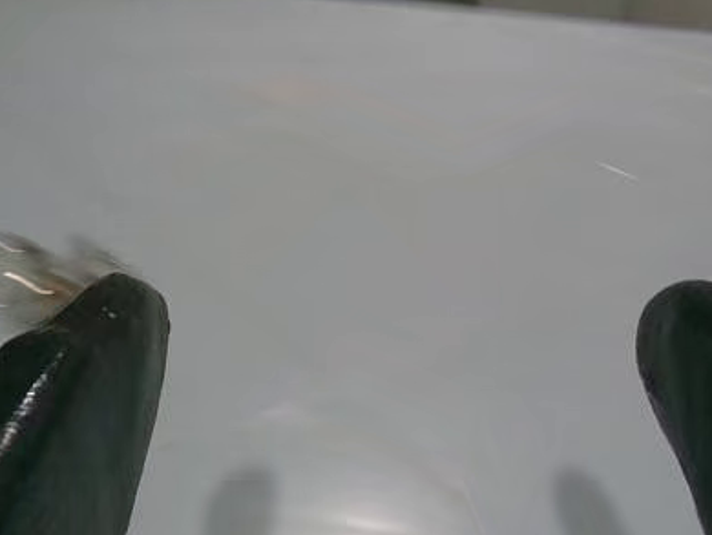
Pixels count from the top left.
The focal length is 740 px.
Q1. Find the distance between the surface at column 687, row 52 and the camera. In centimetres, please.
A1. 79.5

Q2. I'm wondering how far the surface at column 123, row 210 is from the surface at column 20, row 238. In centimetres, please.
A2. 4.6

Q3. What's the camera depth reading for the surface at column 243, row 482? In centimetres, please.
A3. 18.9

Q4. what depth is the surface at column 20, row 238 at
In centimetres, please.
A4. 28.6

Q5. Let me know the depth of the surface at column 141, row 232. In centimetres, please.
A5. 30.0

Q6. At what distance from the camera does the surface at column 216, row 20 appear? In centimetres, please.
A6. 75.1

Q7. In terms of depth, which comes first from the camera: the surface at column 123, row 210 or the surface at column 13, row 256?
A7. surface at column 13, row 256

